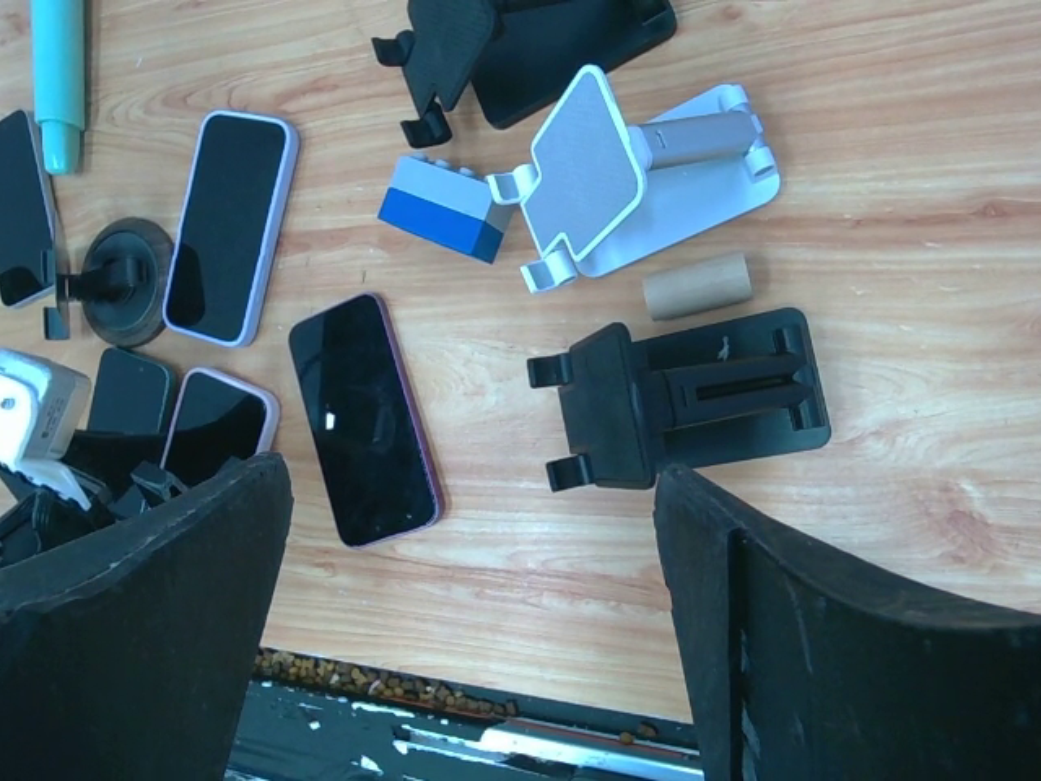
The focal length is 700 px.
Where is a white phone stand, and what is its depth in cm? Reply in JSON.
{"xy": [622, 187], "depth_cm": 29.0}
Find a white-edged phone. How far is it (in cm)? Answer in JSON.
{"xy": [223, 423], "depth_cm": 46.1}
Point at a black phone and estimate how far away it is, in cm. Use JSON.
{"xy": [13, 187], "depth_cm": 54.3}
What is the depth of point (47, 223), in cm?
52.8
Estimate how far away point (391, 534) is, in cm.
41.2
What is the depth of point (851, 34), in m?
0.338
